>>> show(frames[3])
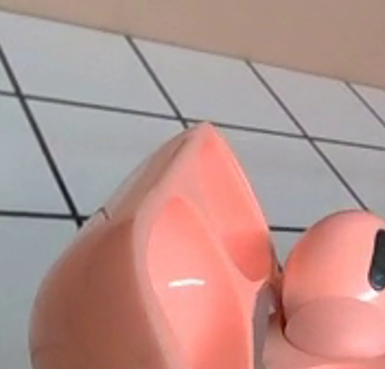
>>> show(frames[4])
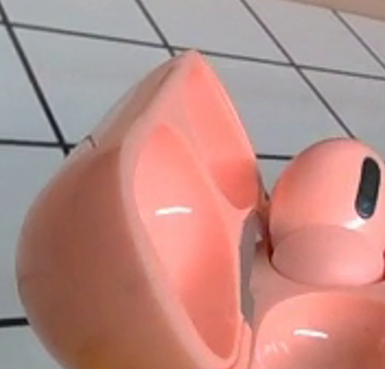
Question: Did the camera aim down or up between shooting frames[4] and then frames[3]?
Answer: up

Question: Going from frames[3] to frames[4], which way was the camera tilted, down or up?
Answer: down

